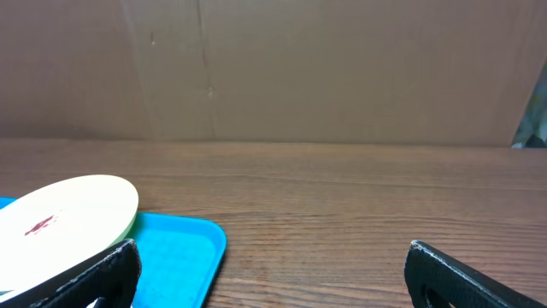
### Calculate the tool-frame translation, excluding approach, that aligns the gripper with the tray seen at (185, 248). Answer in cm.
left 10.7 cm / down 17.7 cm

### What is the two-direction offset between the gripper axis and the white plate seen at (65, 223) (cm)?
left 27.8 cm / down 16.9 cm

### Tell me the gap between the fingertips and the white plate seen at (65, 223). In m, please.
roughly 0.394 m

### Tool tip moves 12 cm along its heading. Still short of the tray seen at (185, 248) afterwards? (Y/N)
Y

